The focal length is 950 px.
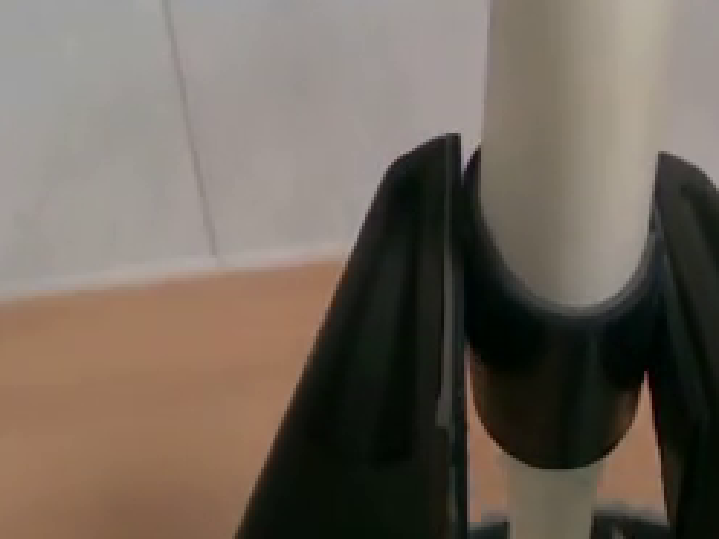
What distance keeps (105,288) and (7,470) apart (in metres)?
0.167

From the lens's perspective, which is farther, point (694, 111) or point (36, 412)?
point (694, 111)

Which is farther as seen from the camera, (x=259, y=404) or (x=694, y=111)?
(x=694, y=111)

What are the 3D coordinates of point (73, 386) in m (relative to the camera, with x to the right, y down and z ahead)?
(-0.170, 0.070, 0.596)

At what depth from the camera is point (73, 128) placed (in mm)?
645

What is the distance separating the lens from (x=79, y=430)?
566mm

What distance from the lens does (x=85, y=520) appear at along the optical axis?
511mm

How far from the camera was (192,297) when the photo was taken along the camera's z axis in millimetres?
663

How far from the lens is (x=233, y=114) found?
25.59 inches

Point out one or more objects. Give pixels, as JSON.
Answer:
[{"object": "cream-handled utensil", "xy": [584, 7]}]

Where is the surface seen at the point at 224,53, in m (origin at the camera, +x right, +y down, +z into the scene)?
(-0.087, -0.142, 0.624)

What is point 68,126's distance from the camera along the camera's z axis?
2.109 ft

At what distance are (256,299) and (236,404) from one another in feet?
0.338

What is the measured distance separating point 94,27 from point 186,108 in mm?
78

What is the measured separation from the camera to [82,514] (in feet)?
1.690

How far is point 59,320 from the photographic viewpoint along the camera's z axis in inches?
25.56

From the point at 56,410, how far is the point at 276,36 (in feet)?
0.880
